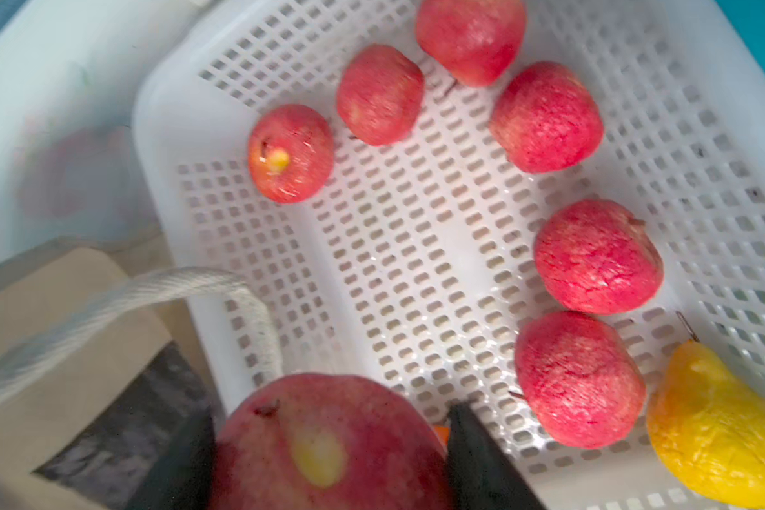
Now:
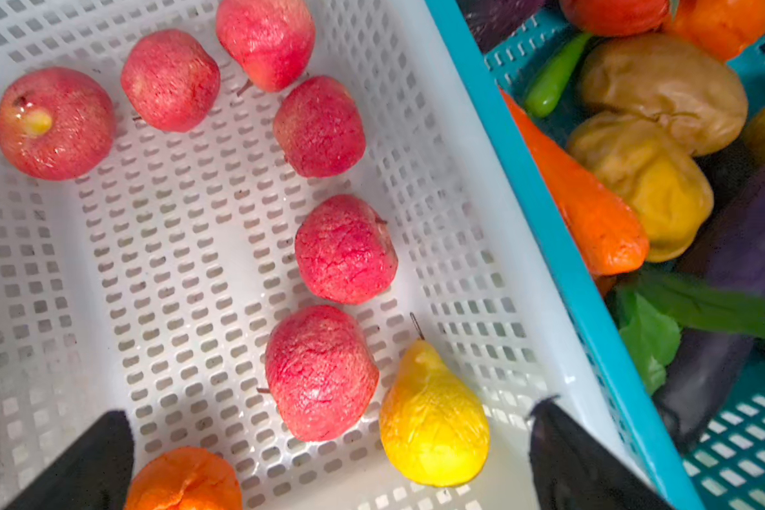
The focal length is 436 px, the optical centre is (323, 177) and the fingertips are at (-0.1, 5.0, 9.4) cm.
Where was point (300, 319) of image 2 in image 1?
[549, 332]
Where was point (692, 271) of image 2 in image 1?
out of view
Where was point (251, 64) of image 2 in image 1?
[459, 68]
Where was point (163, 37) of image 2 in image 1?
[368, 59]
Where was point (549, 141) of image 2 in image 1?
out of view
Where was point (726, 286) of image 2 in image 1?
out of view
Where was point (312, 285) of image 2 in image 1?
[558, 294]
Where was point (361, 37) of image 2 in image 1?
[592, 13]
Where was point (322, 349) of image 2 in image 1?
[583, 372]
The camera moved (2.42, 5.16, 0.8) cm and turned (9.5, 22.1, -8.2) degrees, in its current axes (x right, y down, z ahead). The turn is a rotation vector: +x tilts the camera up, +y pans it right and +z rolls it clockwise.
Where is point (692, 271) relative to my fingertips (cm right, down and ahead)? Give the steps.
Same point in image 1: out of view, so can't triangulate
Depth ≈ 22.9 cm
Right of the camera ≈ 19.4 cm
Down from the camera ≈ 4.5 cm
Offset = (right, down, depth) - fingertips = (19.4, 4.5, 22.9) - (-0.1, 5.0, 9.4) = (19.5, -0.5, 13.5) cm
Would closing now pinch that exact spot? no
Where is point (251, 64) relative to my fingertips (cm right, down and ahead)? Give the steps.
Same point in image 1: (459, 68)
Lens distortion: small
With the camera's turn undone = (459, 68) rotated by (-9.5, -22.1, 8.2) degrees = (294, 154)
Shift in y = 154 - 64 = 90 px
Pixels from centre = 154 - 177 = -23 px
Depth = (focal length * move down - pixels from centre * move ahead) / shift = (436 * 5.16 - (-23) * 0.8) / 90 = (2249.76 - (-18.4)) / 90 = 2268.16 / 90 = 25.2 cm
Right of the camera ≈ -4.2 cm
Down from the camera ≈ -6.2 cm
Offset = (right, down, depth) - fingertips = (-4.2, -6.2, 25.2) - (-0.1, 5.0, 9.4) = (-4.1, -11.2, 15.8) cm
Would closing now pinch that exact spot? no
